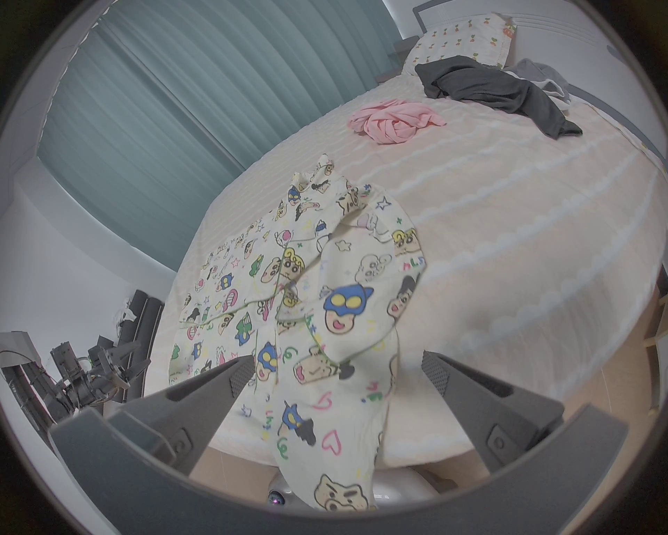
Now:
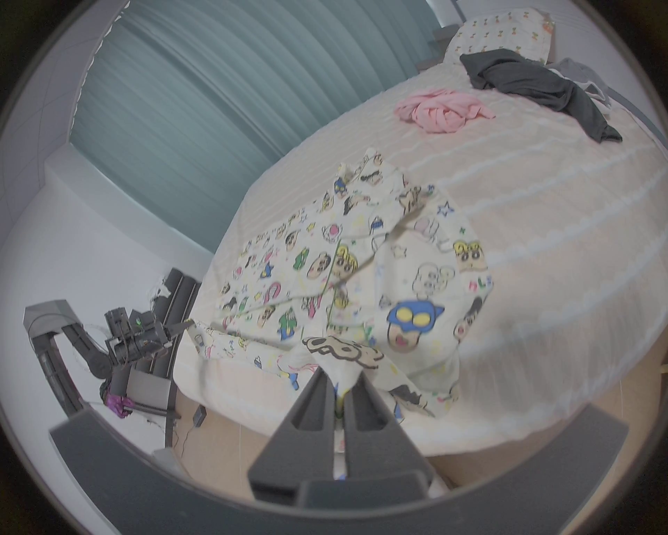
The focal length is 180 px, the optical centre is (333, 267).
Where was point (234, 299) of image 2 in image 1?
[196, 310]
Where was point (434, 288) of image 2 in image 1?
[373, 275]
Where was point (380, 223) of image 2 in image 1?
[324, 225]
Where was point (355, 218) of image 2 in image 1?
[304, 223]
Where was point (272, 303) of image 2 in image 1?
[230, 310]
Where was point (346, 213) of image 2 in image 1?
[297, 219]
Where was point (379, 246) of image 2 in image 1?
[323, 245]
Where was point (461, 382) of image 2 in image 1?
[405, 361]
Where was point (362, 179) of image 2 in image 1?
[313, 187]
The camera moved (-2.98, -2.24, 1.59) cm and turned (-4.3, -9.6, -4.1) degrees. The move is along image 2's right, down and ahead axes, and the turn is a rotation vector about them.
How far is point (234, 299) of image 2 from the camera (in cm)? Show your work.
In image 1: (196, 310)
Lens distortion: too large to triangulate
Depth by eye ≈ 42.3 cm
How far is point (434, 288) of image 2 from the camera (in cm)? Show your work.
In image 1: (373, 275)
Lens distortion: too large to triangulate
Depth by eye ≈ 17.5 cm
